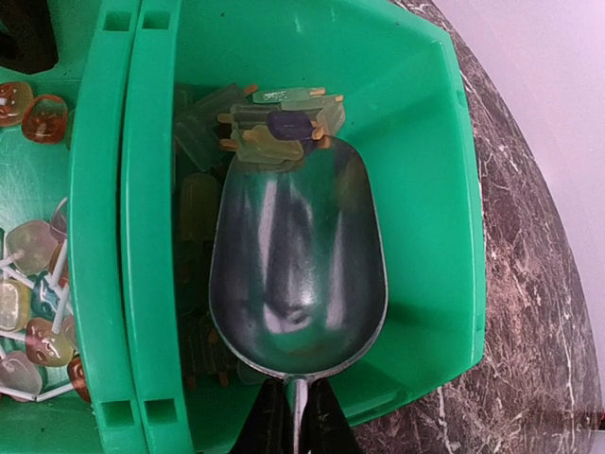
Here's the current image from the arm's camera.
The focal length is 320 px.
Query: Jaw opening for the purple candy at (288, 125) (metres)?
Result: Probably around 0.020 m.
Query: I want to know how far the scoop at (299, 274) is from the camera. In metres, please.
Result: About 0.113 m from the camera.
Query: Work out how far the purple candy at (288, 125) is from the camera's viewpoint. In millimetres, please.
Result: Roughly 141 mm from the viewpoint.
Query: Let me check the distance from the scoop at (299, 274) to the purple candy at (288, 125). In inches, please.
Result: Looks like 2.7 in.
